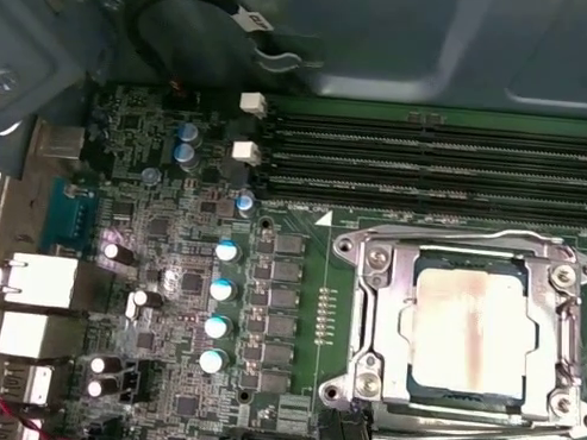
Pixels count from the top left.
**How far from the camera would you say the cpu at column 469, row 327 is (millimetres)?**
167 mm

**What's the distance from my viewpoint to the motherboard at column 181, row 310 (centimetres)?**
18.4 cm

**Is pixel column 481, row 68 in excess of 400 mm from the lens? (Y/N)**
N

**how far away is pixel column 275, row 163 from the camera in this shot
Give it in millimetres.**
192 mm

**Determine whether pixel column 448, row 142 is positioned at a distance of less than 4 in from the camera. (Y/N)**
N

